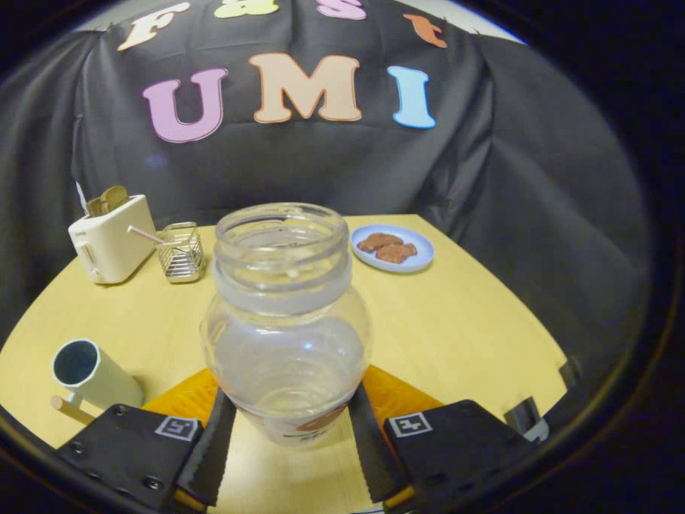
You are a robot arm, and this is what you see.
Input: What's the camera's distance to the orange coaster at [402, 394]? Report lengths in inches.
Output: 3.9 inches
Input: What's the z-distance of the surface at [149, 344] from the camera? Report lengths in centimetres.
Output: 25.5 centimetres
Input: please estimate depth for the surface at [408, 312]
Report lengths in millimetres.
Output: 388 millimetres
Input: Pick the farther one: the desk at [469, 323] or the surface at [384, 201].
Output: the surface at [384, 201]
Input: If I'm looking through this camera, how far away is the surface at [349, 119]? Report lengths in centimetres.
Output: 68.3 centimetres
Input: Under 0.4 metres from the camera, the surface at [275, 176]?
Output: nope
